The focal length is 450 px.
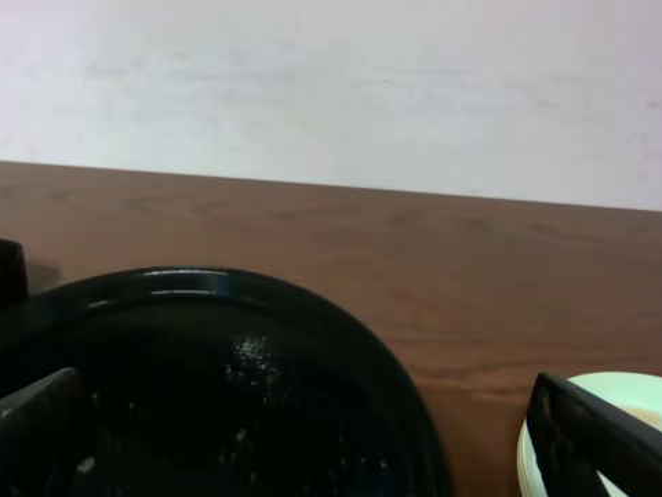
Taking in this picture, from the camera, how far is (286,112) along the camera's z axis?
0.57m

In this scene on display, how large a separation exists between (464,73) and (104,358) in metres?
0.48

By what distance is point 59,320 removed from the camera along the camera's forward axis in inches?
13.74

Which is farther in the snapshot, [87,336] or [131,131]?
[131,131]

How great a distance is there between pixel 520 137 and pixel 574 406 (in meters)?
0.54

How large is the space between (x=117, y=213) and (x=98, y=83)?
199 mm

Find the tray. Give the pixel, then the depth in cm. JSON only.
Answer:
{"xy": [225, 373], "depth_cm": 31.4}

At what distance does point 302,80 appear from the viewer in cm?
55.0

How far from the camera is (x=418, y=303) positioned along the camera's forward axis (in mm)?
403

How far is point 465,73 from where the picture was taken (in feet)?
1.73

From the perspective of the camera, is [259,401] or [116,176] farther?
[116,176]

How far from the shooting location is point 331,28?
51.7 cm

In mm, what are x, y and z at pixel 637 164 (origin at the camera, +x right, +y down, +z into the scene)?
(369, -101, 560)

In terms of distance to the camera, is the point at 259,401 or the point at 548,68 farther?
the point at 548,68

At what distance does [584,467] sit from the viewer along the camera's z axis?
80 mm

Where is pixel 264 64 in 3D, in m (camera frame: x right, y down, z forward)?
(-0.083, -0.227, 0.545)

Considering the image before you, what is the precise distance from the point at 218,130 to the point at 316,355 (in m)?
0.38

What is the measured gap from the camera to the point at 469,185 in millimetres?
595
